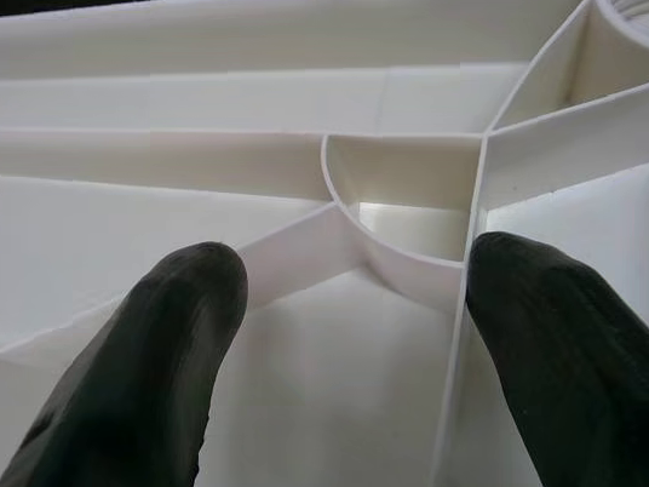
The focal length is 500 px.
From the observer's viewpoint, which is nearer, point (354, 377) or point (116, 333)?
point (116, 333)

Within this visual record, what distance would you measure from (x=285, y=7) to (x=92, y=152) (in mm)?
83

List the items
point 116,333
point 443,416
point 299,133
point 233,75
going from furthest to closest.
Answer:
1. point 233,75
2. point 299,133
3. point 443,416
4. point 116,333

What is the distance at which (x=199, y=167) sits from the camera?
158 millimetres

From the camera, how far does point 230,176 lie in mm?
154

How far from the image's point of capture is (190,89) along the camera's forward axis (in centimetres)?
19.3

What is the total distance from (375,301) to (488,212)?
38 mm

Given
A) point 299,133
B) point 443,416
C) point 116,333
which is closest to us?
point 116,333

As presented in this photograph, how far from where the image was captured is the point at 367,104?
15.9 centimetres

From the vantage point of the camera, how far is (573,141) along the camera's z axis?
0.382 feet

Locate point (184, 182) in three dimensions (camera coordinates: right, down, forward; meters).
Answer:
(-0.047, -0.020, 0.163)

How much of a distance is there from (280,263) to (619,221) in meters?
0.084

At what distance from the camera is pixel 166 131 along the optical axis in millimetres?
157

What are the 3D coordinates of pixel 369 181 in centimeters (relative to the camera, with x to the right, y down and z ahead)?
(1.3, -1.7, 13.8)

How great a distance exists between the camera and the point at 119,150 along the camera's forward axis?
16.6 centimetres

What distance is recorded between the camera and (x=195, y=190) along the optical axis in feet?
0.532

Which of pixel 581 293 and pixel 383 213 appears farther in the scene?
pixel 383 213

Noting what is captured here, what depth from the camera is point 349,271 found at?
134 millimetres

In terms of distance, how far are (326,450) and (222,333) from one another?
0.049m

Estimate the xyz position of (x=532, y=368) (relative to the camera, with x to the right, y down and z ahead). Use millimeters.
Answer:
(31, 19, 75)

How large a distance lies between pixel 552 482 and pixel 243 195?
0.113m

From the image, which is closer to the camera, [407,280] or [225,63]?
[407,280]
